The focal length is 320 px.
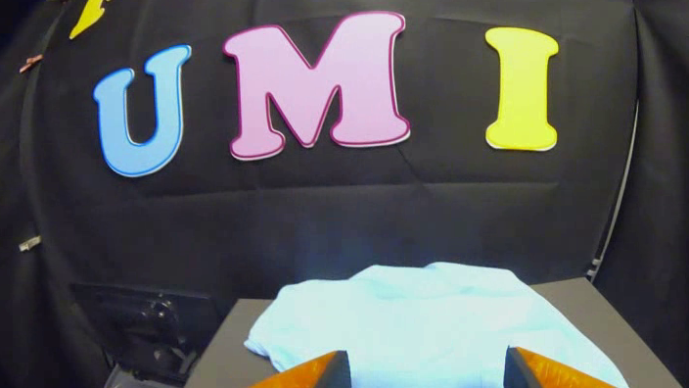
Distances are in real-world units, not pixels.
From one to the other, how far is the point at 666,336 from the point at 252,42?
123.0 cm

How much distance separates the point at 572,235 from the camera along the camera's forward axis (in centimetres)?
63.9

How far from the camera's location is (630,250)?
555mm

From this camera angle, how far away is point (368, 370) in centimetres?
17.0

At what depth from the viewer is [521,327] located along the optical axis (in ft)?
0.603

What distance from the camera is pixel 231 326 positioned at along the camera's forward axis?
281mm

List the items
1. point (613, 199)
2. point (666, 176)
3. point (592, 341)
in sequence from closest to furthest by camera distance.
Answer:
1. point (592, 341)
2. point (666, 176)
3. point (613, 199)

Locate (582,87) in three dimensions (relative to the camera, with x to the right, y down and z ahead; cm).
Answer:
(49.9, -29.5, 53.2)

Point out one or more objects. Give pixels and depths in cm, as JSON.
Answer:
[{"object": "pale blue shirt", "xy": [431, 351], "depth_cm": 17.8}, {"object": "grey table", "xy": [586, 303], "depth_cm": 22.1}]

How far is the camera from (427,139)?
604 millimetres

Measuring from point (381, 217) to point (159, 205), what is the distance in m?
0.526

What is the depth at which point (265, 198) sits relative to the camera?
65.7 centimetres

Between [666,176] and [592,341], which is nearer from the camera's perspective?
[592,341]

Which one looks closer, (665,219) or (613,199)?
(665,219)

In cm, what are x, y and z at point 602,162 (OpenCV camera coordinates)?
(59.2, -10.7, 57.4)

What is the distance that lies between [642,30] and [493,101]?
21.01 inches

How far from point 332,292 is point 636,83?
0.865 metres

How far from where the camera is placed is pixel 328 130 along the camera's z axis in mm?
619
